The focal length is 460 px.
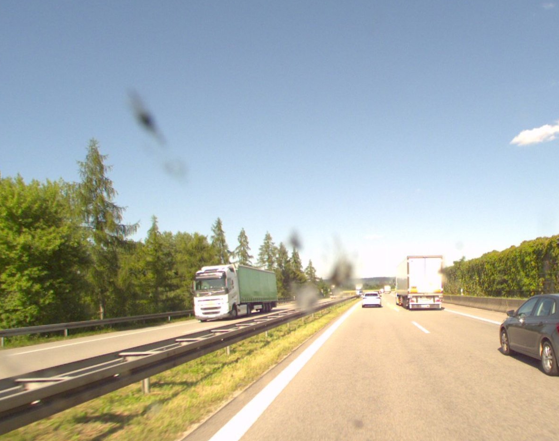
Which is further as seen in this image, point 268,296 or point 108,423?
point 268,296

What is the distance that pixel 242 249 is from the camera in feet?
242

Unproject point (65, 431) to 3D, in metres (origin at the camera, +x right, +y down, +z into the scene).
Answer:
(-2.27, 2.28, 5.17)

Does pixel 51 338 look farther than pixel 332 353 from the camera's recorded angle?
Yes

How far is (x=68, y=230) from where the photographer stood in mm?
26409

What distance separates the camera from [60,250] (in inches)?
1055

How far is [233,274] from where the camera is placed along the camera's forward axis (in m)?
33.7

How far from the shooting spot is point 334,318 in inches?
1009

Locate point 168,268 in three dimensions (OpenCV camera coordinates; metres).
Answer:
(-9.99, 4.66, 45.10)

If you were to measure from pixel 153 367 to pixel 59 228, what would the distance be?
858 inches

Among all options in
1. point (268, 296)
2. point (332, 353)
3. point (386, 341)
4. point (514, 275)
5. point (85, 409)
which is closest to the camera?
point (85, 409)

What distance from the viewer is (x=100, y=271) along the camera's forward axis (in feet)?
108

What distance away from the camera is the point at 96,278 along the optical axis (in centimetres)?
3237

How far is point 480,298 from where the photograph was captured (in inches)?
1304

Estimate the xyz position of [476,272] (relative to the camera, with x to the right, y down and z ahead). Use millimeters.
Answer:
(18624, 4708, 40275)

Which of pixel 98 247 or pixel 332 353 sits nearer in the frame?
pixel 332 353

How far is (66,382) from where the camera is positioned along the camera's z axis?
15.6 feet

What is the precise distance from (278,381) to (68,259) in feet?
70.2

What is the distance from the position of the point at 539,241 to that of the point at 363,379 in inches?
879

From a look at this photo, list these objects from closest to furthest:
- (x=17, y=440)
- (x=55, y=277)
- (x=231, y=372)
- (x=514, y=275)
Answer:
(x=17, y=440) → (x=231, y=372) → (x=55, y=277) → (x=514, y=275)

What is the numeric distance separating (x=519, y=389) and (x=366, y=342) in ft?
23.3

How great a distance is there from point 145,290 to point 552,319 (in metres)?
40.3

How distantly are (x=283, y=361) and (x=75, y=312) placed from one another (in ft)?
80.8
